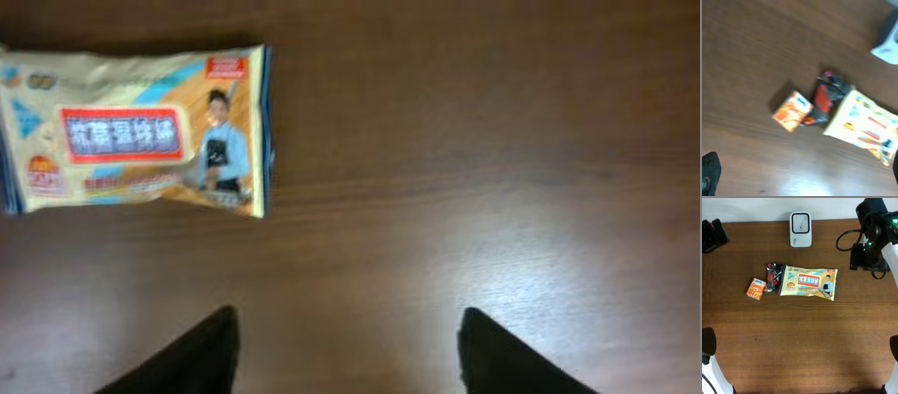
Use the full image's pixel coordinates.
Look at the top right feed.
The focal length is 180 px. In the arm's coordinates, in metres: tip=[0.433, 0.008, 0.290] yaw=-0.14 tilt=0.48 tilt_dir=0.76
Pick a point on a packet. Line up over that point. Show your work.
Packet: at (867, 128)
Spot straight below the gripper: (764, 102)
Offset right in the image ≈ 0.241 m
Offset up in the image ≈ -0.065 m
Image right, in the arm's axes = (cos(yaw), sin(yaw)) = (cos(-0.14), sin(-0.14)) = (0.990, -0.140)
Image up, in the arm's axes = (-sin(yaw), cos(yaw)) = (0.140, 0.990)
Move = offset right * image right + offset up * image up = 0.241 * (0.990, -0.140) + (-0.065) * (0.140, 0.990) = (0.229, -0.098) m
Target = tip + move = (0.433, 0.008) + (0.229, -0.098) = (0.662, -0.090) m
Distance to move = sqrt(0.229^2 + (-0.098)^2) = 0.249 m
Lined up before the move (within 0.02 m)? 0.249 >= 0.02, so no
